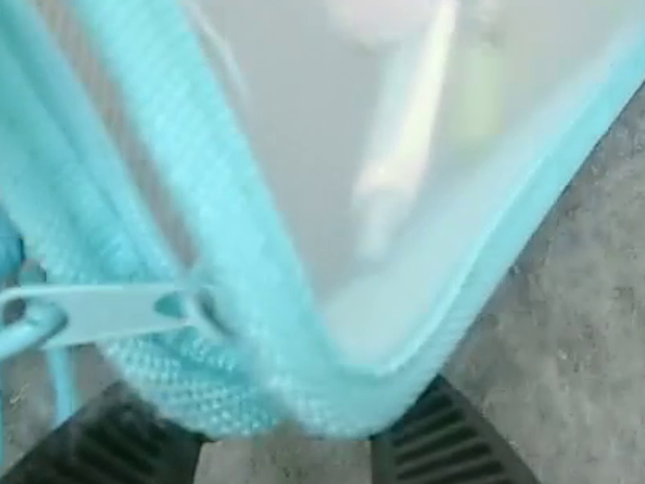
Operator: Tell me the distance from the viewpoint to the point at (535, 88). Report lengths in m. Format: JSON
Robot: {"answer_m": 0.177}
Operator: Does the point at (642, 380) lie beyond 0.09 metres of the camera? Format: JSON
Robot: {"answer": true}
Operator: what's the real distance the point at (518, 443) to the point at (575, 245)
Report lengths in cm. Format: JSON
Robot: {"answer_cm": 6.0}
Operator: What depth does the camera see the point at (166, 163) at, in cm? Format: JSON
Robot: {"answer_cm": 8.6}
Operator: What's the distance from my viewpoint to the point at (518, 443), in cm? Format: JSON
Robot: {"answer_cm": 20.3}
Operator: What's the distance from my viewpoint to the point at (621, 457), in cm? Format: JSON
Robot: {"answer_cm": 21.4}
